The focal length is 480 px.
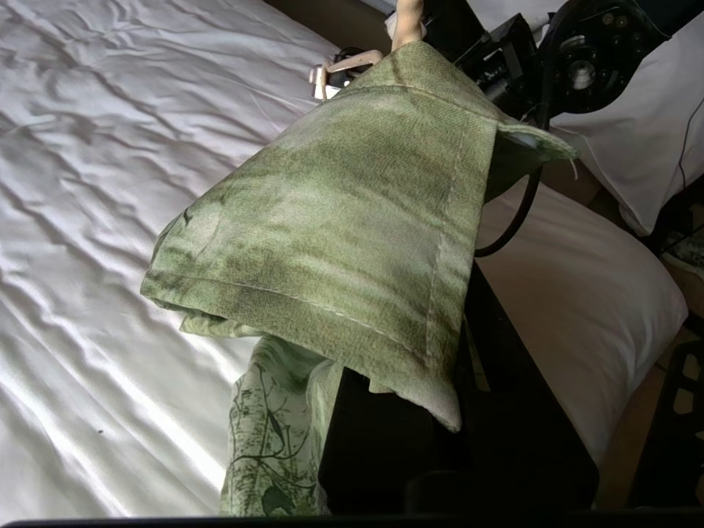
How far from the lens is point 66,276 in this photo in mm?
468

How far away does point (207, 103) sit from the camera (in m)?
0.625

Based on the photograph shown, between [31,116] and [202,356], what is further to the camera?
[31,116]

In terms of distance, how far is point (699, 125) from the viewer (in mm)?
966

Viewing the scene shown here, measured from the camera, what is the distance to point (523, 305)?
1.671 feet

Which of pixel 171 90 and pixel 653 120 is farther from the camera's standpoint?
pixel 653 120

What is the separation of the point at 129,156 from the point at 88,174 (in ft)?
0.156

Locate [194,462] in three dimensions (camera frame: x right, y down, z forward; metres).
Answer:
(-0.123, 0.155, 0.372)

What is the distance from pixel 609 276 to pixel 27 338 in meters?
0.603

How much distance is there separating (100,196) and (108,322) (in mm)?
157

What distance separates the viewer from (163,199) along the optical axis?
527 millimetres

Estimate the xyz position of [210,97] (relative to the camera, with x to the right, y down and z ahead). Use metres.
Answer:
(-0.187, -0.218, 0.632)

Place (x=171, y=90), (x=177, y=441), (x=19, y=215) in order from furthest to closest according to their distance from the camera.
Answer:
(x=171, y=90) → (x=19, y=215) → (x=177, y=441)

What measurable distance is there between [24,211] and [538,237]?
56.5 cm

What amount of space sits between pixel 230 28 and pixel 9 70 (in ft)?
0.939

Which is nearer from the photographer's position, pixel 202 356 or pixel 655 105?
pixel 202 356

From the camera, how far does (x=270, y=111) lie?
0.630 m

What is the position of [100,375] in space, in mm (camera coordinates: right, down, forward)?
(-218, 96, 416)

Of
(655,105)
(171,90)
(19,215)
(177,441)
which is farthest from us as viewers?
(655,105)

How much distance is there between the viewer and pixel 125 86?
622 millimetres

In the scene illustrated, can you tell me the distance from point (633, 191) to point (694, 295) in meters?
0.435

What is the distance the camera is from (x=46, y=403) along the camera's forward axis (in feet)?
1.309

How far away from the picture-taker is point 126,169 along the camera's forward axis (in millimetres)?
546
